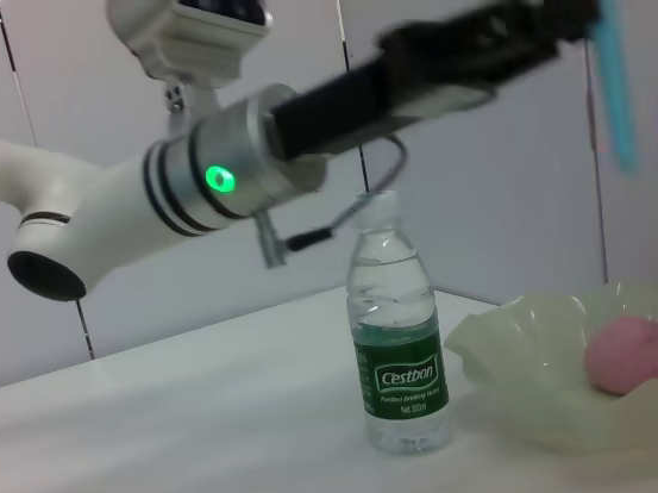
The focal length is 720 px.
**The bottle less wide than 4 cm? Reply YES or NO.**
NO

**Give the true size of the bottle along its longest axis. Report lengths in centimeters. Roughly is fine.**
18

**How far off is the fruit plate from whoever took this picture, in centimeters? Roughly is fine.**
58

